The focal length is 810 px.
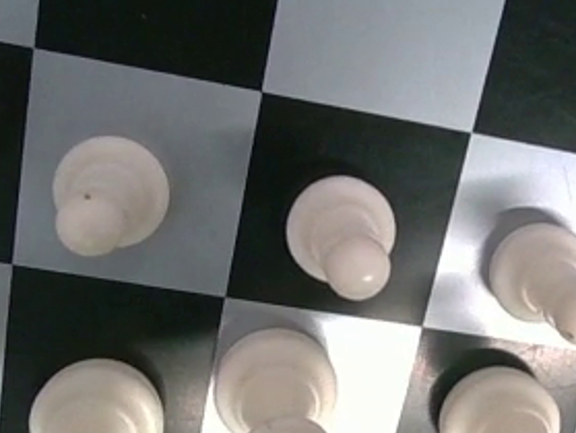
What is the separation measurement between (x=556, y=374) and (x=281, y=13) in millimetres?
73

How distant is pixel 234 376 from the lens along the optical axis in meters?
0.121

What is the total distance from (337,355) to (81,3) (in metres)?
0.064

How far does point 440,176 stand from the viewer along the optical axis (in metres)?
0.121

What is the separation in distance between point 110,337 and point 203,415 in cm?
1.9

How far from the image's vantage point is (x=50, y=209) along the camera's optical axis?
0.119 metres

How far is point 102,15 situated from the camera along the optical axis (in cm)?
11.2

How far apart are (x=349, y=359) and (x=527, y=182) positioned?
0.128 ft

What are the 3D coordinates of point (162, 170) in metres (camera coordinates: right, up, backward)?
(-0.018, 0.006, -0.116)

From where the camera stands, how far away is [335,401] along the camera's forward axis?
123mm

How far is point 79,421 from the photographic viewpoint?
0.382 feet

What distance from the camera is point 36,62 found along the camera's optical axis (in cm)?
11.3

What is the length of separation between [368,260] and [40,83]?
5.2 centimetres

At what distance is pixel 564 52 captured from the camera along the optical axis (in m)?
0.117

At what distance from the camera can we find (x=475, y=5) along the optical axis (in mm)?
115

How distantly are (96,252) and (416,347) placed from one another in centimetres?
5.5

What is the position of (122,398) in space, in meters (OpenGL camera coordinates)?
(-0.024, -0.027, -0.120)

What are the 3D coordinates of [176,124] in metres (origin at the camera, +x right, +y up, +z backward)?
(-0.016, 0.013, -0.116)
